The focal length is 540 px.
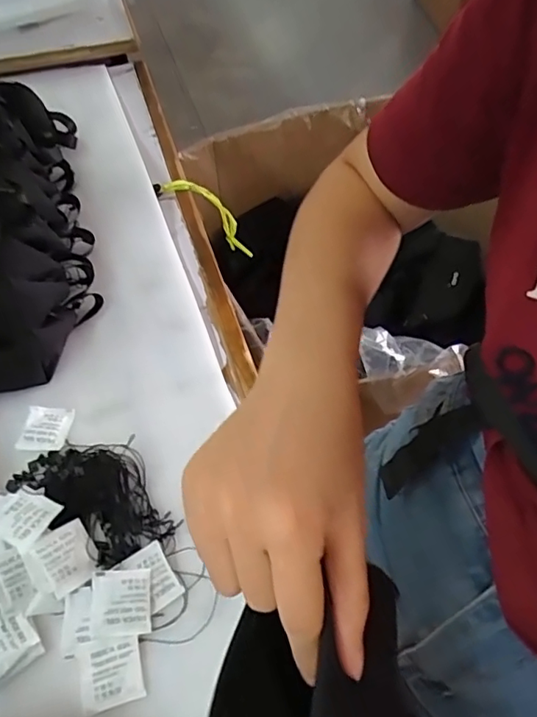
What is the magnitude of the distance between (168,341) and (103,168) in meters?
0.261

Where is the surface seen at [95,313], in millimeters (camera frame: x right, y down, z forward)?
(-166, -43, 522)

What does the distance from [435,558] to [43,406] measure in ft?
1.097

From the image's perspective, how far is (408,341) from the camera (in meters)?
0.703

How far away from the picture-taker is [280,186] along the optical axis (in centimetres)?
112.3

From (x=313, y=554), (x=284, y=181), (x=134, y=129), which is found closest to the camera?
(x=313, y=554)

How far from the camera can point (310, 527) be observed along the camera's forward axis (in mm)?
202

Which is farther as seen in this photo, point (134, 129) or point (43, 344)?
point (134, 129)

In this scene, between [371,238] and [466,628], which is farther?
[371,238]

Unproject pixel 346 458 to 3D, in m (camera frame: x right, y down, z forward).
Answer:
(0.033, 0.042, 0.229)

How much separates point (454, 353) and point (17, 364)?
502 millimetres

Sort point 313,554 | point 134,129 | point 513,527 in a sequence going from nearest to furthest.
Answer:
point 313,554, point 513,527, point 134,129

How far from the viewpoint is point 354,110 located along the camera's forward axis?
1.078 m

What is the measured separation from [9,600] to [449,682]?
29.1cm

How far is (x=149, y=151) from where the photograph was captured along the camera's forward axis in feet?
2.310

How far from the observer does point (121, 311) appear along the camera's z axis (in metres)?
0.521

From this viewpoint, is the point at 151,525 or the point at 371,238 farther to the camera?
the point at 151,525

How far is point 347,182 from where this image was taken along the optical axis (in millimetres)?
373

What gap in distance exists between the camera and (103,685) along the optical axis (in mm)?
347

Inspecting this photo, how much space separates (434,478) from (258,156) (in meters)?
0.844

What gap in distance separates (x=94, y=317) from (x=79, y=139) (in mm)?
267

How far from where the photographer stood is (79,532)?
1.305 feet

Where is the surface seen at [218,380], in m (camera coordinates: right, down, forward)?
(-0.045, 0.020, 0.490)
